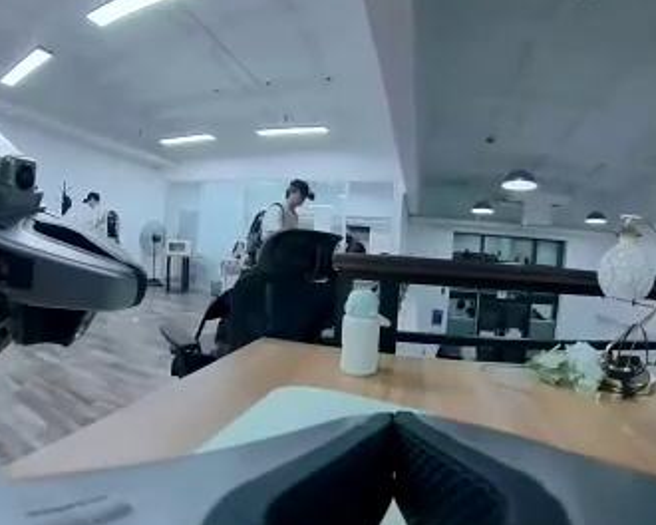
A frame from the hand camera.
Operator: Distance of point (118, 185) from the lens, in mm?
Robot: ~5588 millimeters.
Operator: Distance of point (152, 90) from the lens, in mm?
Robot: ~4857 millimeters.
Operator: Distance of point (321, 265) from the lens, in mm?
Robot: ~1058 millimeters.
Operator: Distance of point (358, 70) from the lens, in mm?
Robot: ~4062 millimeters.
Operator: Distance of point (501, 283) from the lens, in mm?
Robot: ~790 millimeters.
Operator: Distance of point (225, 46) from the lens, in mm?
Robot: ~3762 millimeters.
